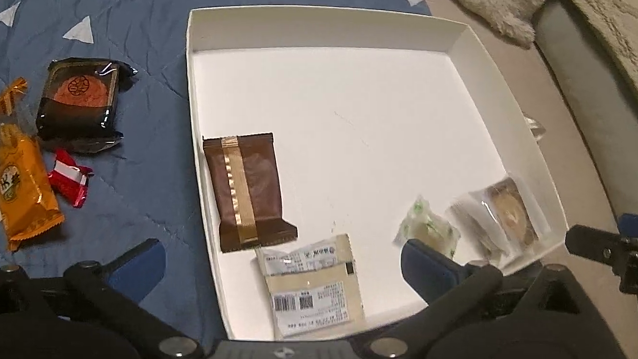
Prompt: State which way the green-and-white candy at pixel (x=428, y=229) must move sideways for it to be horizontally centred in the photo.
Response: left

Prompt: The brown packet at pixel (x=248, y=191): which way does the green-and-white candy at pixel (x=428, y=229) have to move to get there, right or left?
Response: left

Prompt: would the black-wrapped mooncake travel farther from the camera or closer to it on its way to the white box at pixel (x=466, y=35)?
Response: farther

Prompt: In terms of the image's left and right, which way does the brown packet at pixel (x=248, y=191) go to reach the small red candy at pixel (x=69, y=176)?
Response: left

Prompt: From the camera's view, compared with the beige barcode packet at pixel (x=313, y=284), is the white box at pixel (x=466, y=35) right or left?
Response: right

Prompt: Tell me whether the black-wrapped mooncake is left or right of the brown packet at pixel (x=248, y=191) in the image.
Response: left

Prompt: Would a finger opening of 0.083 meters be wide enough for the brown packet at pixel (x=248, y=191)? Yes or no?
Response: Yes.

